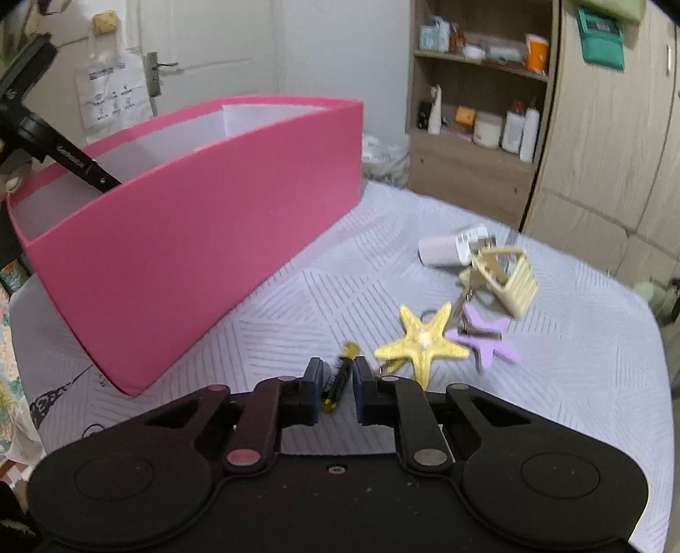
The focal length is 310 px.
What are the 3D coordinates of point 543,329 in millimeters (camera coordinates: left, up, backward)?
(-150, -25, -191)

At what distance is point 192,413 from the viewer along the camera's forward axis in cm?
7.9

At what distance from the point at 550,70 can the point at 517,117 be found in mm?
223

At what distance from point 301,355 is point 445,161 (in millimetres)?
1052

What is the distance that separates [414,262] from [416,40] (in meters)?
1.05

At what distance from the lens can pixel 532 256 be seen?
0.843 ft

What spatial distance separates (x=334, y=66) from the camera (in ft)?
4.36

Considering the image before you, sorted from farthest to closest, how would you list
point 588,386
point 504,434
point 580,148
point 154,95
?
point 154,95 > point 580,148 > point 588,386 > point 504,434

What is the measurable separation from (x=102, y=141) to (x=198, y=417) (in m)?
0.31

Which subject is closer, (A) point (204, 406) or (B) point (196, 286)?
(A) point (204, 406)

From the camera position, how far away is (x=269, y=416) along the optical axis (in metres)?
0.07

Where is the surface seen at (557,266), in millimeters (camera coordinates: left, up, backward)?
(-213, 26, -248)

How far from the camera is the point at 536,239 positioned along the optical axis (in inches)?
36.46

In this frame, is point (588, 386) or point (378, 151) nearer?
point (588, 386)

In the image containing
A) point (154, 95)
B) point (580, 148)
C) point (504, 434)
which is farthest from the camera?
point (154, 95)

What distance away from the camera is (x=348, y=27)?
44.90 inches

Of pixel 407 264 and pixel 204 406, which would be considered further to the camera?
pixel 407 264

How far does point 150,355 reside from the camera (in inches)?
6.21

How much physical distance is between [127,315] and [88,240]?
47 mm

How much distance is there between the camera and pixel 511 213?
37.65 inches

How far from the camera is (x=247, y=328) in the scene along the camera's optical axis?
0.20 m

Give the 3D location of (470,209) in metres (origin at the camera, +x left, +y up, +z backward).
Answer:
(-0.498, 0.311, -1.053)

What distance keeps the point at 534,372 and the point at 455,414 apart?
0.13m
